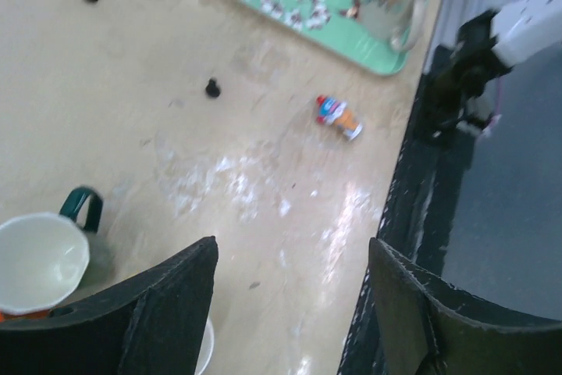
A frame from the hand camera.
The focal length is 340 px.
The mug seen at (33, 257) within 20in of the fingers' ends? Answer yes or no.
yes
